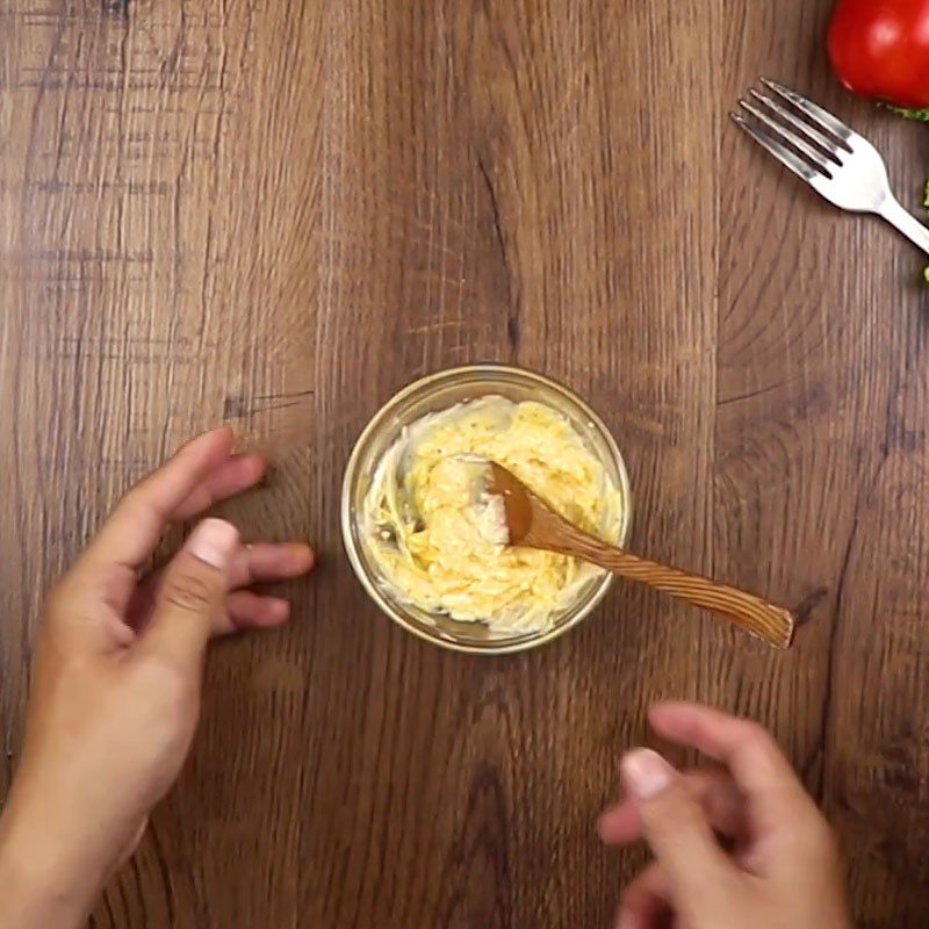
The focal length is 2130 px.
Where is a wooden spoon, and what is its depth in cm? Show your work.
Location: (631, 566)
Opposite edges: (487, 489), (791, 635)
Span in the image = sqrt((791 - 487)^2 + (635 - 489)^2) = 337 px
Physical span ≈ 13.0 cm
Distance from the camera = focal length * physical span / span in the image = 2130 * 13.0 / 337 = 82.2 cm
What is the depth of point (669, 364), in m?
0.899
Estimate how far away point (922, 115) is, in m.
0.891
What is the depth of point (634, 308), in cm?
89.9
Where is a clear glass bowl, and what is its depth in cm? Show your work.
Location: (441, 400)
Opposite edges: (448, 646), (490, 365)
Span in the image = sqrt((490 - 448)^2 + (646 - 365)^2) = 284 px
Physical span ≈ 11.6 cm
Distance from the camera = focal length * physical span / span in the image = 2130 * 11.6 / 284 = 87.0 cm
